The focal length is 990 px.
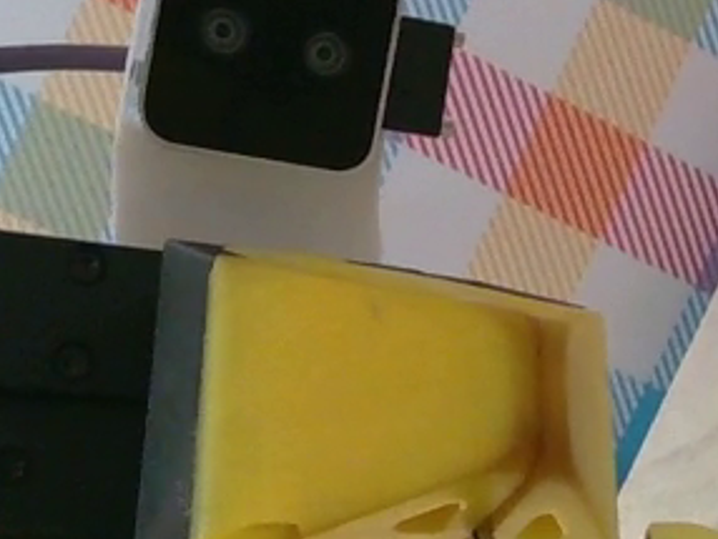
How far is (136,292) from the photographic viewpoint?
0.154 m

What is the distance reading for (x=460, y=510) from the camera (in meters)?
0.091

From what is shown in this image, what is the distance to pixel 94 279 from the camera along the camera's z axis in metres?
0.153

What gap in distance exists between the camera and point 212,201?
0.174 m

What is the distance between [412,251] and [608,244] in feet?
0.516

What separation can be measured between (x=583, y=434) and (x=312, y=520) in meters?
0.026

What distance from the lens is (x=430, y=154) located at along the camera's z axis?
764 millimetres

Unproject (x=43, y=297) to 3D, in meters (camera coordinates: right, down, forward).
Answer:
(-0.046, 0.004, 0.151)

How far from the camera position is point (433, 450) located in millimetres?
91

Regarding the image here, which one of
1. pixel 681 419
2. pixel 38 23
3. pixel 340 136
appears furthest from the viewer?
pixel 38 23

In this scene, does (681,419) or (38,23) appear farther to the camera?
(38,23)

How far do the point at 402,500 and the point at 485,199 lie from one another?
688mm

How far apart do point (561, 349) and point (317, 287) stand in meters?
0.025

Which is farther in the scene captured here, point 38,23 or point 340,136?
point 38,23

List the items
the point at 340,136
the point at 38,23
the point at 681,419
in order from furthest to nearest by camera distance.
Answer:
the point at 38,23 → the point at 681,419 → the point at 340,136

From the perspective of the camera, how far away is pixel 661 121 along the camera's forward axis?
2.516ft

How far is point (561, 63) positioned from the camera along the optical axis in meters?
0.759

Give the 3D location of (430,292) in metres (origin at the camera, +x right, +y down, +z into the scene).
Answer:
(0.007, 0.002, 0.097)

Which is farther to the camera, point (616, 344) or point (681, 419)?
point (616, 344)

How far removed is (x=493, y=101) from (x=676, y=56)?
154 millimetres

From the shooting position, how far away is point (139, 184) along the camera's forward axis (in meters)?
0.171

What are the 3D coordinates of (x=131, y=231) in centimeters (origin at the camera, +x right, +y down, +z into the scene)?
(-3.8, -0.7, 17.2)

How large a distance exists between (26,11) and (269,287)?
2.338 ft
